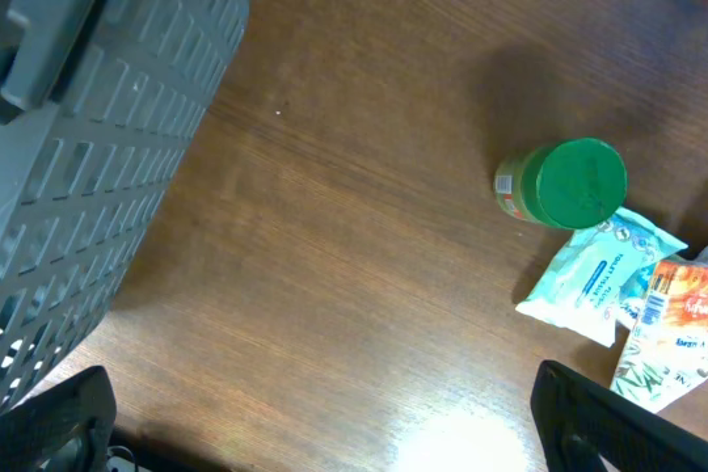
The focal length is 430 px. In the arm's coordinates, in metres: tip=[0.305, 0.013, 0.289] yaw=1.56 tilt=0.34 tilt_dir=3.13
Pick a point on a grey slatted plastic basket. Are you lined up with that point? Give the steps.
Grey slatted plastic basket: at (50, 197)
Spot straight below the gripper: (325, 237)
Error right in the picture ≈ -0.110 m
Error up in the picture ≈ 0.040 m
Picture right, in the arm's axes = (cos(yaw), sin(yaw)) = (cos(1.56), sin(1.56)) = (0.011, 1.000)
Picture up, in the arm's axes = (-sin(yaw), cos(yaw)) = (-1.000, 0.011)
Move = error right × picture right + error up × picture up = -0.110 × (0.011, 1.000) + 0.040 × (-1.000, 0.011) = (-0.041, -0.110) m
New position = tip + move = (0.305, 0.013) + (-0.041, -0.110) = (0.264, -0.097) m
Length of the move = √((-0.041)² + (-0.110)²) = 0.117 m
Lined up (within 0.02 m)? 0.117 ≥ 0.02, so no
